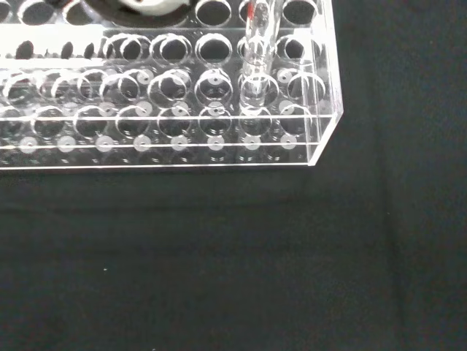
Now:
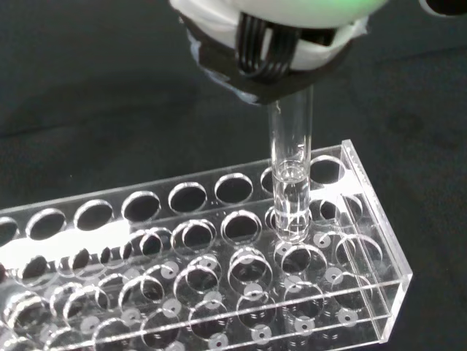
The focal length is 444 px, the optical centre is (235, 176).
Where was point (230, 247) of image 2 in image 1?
[201, 66]
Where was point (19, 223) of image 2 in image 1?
[12, 6]
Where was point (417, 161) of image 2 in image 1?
[390, 18]
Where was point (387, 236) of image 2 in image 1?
[333, 81]
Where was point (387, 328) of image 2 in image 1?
[315, 154]
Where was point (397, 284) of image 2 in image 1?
[330, 118]
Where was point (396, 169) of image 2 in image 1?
[369, 22]
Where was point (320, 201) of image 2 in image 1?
[287, 39]
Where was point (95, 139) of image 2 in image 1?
out of view
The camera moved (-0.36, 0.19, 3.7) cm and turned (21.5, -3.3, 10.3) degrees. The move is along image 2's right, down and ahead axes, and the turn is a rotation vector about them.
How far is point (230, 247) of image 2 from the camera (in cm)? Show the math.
Match in image 1: (201, 66)
Lens distortion: small
Without the rotation = (201, 66) rotated by (-21.5, 3.3, -10.3) degrees = (223, 240)
Parallax in x = 223 − 230 = -7 px, too small to triangulate
Depth by eye ≈ 21.8 cm
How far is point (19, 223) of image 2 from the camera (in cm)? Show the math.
Match in image 1: (12, 6)
Lens distortion: small
Without the rotation = (12, 6) rotated by (-21.5, 3.3, -10.3) degrees = (43, 218)
Parallax in x = 43 − 19 = 24 px
Pixels from centre = 43 − 235 = -192 px
Depth = (focal length × move right − pixels from centre × move ahead) ÷ parallax = (444 × (-0.36) − (-192) × 3.7) ÷ 24 = (-159.84 − (-710.4)) ÷ 24 = 550.56 ÷ 24 = 22.9 cm
